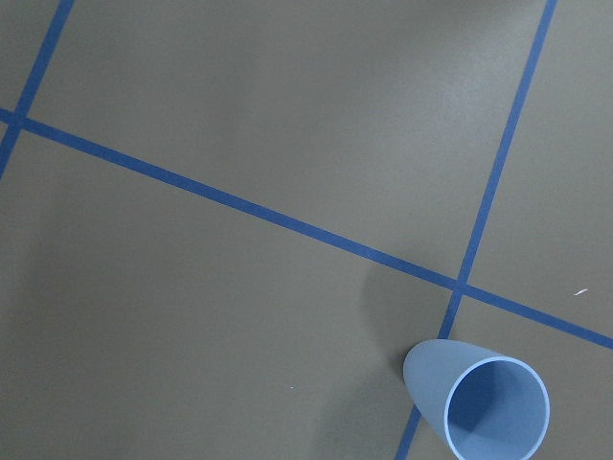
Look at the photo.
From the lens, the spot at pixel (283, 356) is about 15.1 inches away.
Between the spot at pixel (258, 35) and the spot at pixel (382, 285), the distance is 9.5 inches.
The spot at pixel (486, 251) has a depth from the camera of 16.3 inches.
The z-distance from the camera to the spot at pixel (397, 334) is 15.7 inches.
